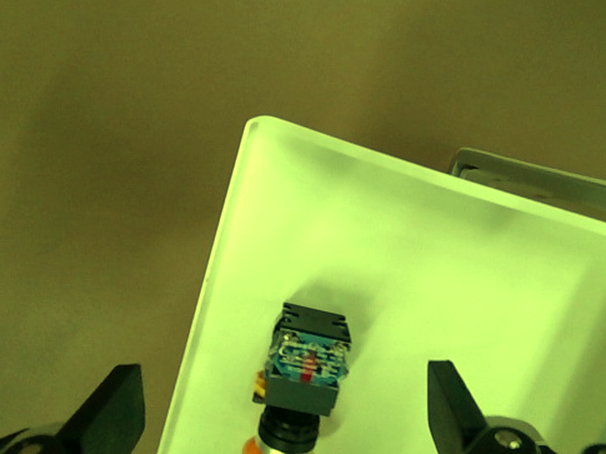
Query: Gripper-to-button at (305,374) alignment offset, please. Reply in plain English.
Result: It needs 6 mm to the right and 29 mm down.
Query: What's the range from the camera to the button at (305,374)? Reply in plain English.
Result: That's 221 mm.
